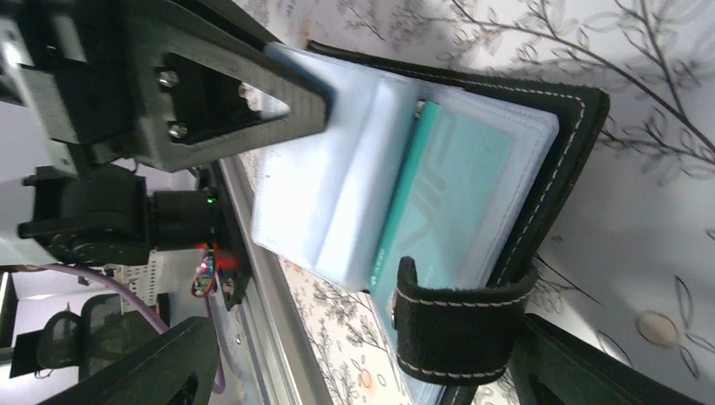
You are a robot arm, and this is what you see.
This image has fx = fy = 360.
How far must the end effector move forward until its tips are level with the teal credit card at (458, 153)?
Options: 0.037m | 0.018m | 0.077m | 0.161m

0.037m

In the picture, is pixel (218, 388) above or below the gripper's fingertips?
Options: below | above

below

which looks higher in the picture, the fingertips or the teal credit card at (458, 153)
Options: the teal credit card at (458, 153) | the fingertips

the teal credit card at (458, 153)

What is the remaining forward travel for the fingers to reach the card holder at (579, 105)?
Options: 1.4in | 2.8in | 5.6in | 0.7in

0.7in

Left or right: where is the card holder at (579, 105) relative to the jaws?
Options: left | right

right

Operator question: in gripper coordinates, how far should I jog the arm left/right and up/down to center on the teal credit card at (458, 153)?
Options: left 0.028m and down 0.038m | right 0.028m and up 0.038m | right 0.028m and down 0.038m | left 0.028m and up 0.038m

right 0.028m and up 0.038m

